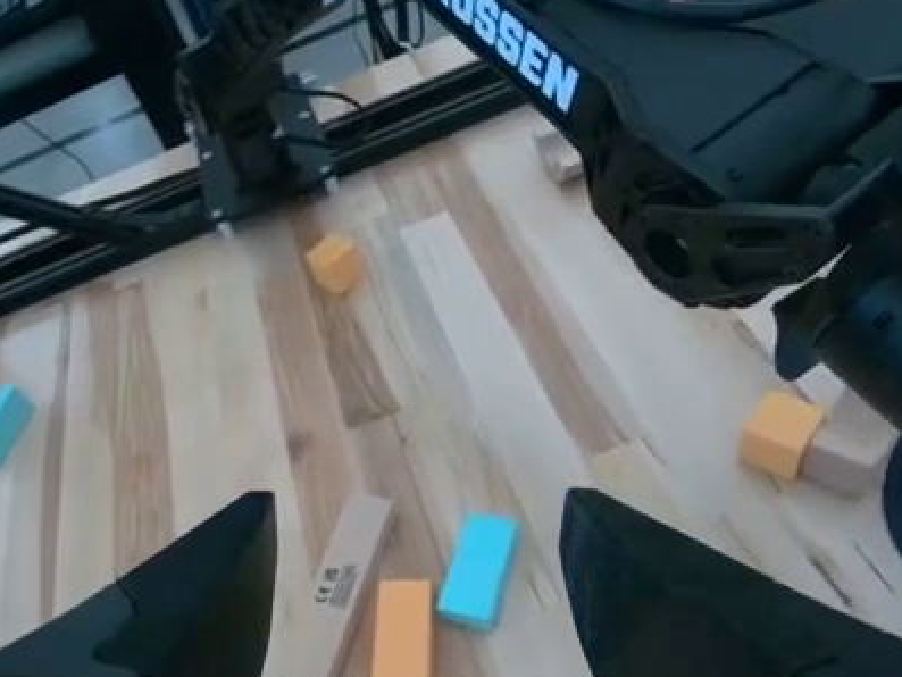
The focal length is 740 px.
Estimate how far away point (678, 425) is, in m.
0.436
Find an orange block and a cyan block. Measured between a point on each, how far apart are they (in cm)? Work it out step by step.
Orange block: at (784, 423), depth ≈ 38.6 cm
Cyan block: at (471, 596), depth ≈ 39.4 cm
Gap in the image plane ≈ 18.9 cm
Depth gap = 39.4 − 38.6 = 0.8 cm
Total distance = √(gap in the image plane² + depth gap²) = √(18.9² + 0.8²) = 18.9 cm
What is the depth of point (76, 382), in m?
0.630
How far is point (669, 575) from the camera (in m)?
0.076
